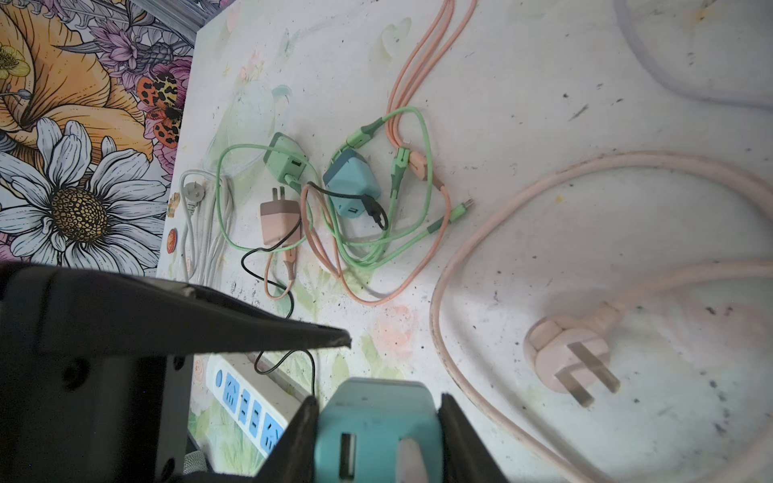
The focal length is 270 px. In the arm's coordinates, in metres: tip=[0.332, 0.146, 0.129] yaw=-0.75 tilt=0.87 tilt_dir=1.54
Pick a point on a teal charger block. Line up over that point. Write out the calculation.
Teal charger block: pixel (376, 430)
Going straight down, the gripper lands at: (375, 410)
Offset right in the image ≈ 0.011 m
Offset up in the image ≈ 0.002 m
Image right, in the arm's axes = (cos(yaw), sin(yaw)) = (cos(-0.75), sin(-0.75)) = (0.732, -0.682)
Image up, in the arm's axes = (-sin(yaw), cos(yaw)) = (0.682, 0.732)
Move = offset right * image right + offset up * image up = 0.011 * (0.732, -0.682) + 0.002 * (0.682, 0.732) = (0.009, -0.006) m
Target = tip + move = (0.332, 0.146) + (0.009, -0.006) = (0.341, 0.140) m
Distance to move = sqrt(0.009^2 + (-0.006)^2) = 0.011 m
Lined up before moving (within 0.02 m)? 0.011 < 0.02, so yes
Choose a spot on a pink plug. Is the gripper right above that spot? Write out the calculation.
Pink plug: pixel (568, 355)
Going straight down, the gripper lands at: (375, 410)
Offset right in the image ≈ 0.051 m
Offset up in the image ≈ 0.010 m
Image right, in the arm's axes = (cos(yaw), sin(yaw)) = (cos(-0.75), sin(-0.75)) = (0.732, -0.682)
Image up, in the arm's axes = (-sin(yaw), cos(yaw)) = (0.682, 0.732)
Move = offset right * image right + offset up * image up = 0.051 * (0.732, -0.682) + 0.010 * (0.682, 0.732) = (0.044, -0.027) m
Target = tip + move = (0.332, 0.146) + (0.044, -0.027) = (0.376, 0.119) m
Distance to move = sqrt(0.044^2 + (-0.027)^2) = 0.052 m
Lined up (within 0.02 m)? 0.052 >= 0.02, so no
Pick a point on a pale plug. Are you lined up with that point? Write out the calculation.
Pale plug: pixel (412, 459)
Going straight down, the gripper lands at: (375, 410)
Offset right in the image ≈ 0.023 m
Offset up in the image ≈ -0.002 m
Image right, in the arm's axes = (cos(yaw), sin(yaw)) = (cos(-0.75), sin(-0.75)) = (0.732, -0.682)
Image up, in the arm's axes = (-sin(yaw), cos(yaw)) = (0.682, 0.732)
Move = offset right * image right + offset up * image up = 0.023 * (0.732, -0.682) + (-0.002) * (0.682, 0.732) = (0.015, -0.017) m
Target = tip + move = (0.332, 0.146) + (0.015, -0.017) = (0.347, 0.129) m
Distance to move = sqrt(0.015^2 + (-0.017)^2) = 0.023 m
Lined up (within 0.02 m)? 0.023 >= 0.02, so no
